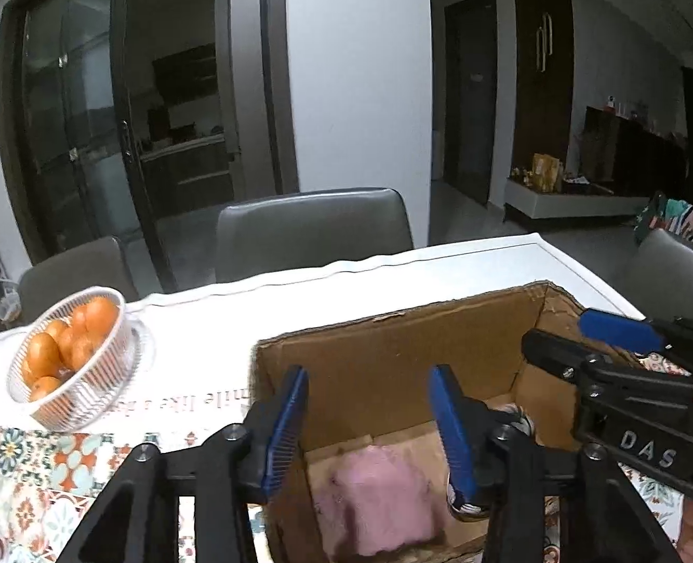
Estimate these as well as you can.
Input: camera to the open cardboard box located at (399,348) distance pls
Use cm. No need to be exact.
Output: 22 centimetres
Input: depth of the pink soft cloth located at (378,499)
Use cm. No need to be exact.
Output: 19 centimetres
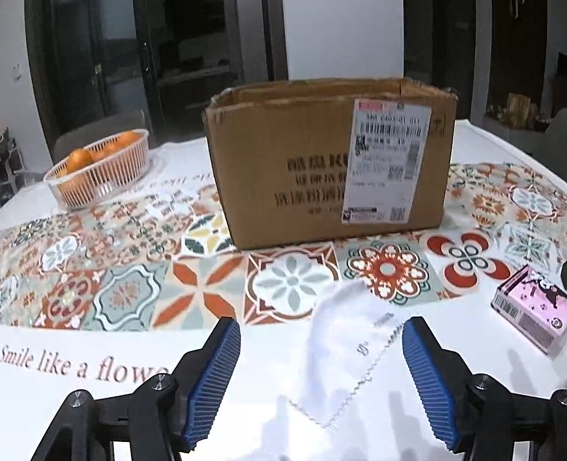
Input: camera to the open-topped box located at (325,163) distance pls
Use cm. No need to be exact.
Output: 27 centimetres
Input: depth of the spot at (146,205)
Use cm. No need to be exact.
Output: 47 centimetres
